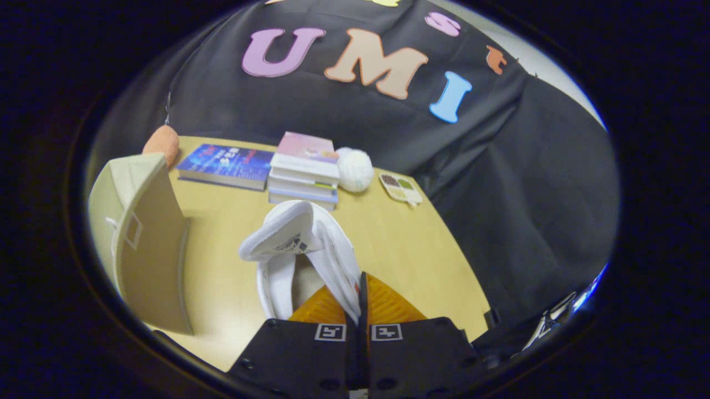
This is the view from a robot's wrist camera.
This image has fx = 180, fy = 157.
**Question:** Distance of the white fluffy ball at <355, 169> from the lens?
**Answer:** 48.3 centimetres

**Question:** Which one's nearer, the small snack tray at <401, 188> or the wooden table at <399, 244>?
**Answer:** the wooden table

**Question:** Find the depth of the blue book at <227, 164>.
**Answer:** 36.9 centimetres

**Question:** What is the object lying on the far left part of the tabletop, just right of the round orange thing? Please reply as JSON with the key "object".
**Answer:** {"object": "blue book"}

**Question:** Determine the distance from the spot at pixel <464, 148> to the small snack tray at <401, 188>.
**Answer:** 51.9 centimetres

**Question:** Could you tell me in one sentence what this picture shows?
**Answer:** A fisheye view shows a gripper with orange fingers at a white fabric-like item on a light wooden table, with books and other objects around it and colorful letters on a black cloth behind.

